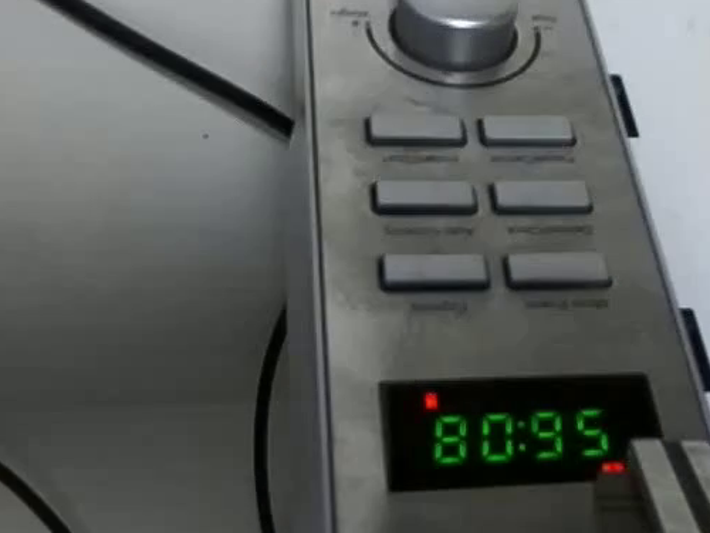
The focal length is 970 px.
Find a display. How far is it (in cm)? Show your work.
Location: (477, 429)
Opposite edges: (385, 437), (658, 424)
Size in pixels = √((658 - 385)² + (437 - 424)²) = 273 px
Actual size ≈ 5.4 cm
Depth = focal length · actual size / size in pixels = 970 · 5.4 / 273 = 19.2 cm
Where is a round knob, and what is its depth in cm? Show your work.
Location: (459, 3)
Opposite edges: (396, 3), (516, 25)
Size in pixels = √((516 - 396)² + (25 - 3)²) = 122 px
Actual size ≈ 3.0 cm
Depth = focal length · actual size / size in pixels = 970 · 3.0 / 122 = 23.9 cm
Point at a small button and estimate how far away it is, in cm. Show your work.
Location: (409, 270)
Opposite edges: (379, 272), (487, 272)
Size in pixels = 487 - 379 = 108 px
Actual size ≈ 2.3 cm
Depth = focal length · actual size / size in pixels = 970 · 2.3 / 108 = 20.7 cm
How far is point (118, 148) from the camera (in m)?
0.382
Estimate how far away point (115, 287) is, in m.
0.448
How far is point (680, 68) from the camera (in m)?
0.305
